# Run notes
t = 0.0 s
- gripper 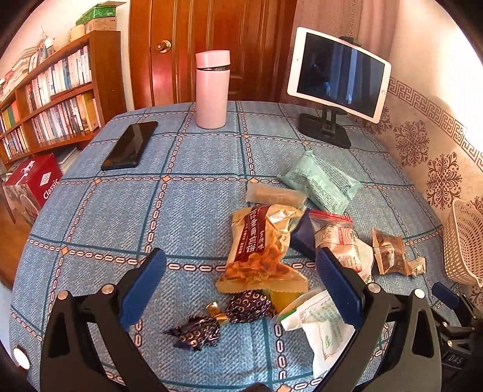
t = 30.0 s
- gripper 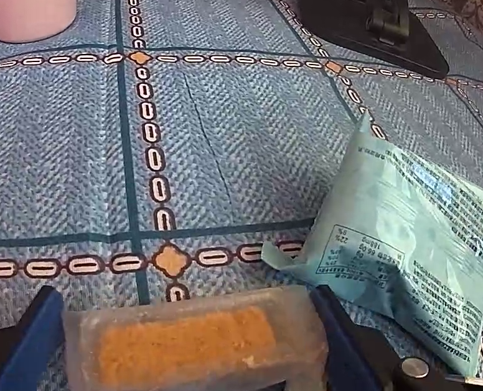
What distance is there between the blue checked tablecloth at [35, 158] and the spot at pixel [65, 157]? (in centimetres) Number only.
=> 1.4
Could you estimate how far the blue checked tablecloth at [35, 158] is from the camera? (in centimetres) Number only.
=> 14.7
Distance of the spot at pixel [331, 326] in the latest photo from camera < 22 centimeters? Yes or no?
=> yes
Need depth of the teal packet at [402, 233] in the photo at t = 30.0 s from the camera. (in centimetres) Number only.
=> 11.8
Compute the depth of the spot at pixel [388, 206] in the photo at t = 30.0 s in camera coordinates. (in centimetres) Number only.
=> 12.0
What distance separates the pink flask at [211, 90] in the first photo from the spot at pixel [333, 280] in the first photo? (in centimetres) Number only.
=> 34.8
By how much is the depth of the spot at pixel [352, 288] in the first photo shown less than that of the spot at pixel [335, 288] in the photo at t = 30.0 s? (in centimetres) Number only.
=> 6.6
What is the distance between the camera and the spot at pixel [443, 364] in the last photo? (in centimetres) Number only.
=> 12.6
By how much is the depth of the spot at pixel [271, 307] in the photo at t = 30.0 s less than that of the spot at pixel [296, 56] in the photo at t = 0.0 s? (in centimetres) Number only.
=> 17.6
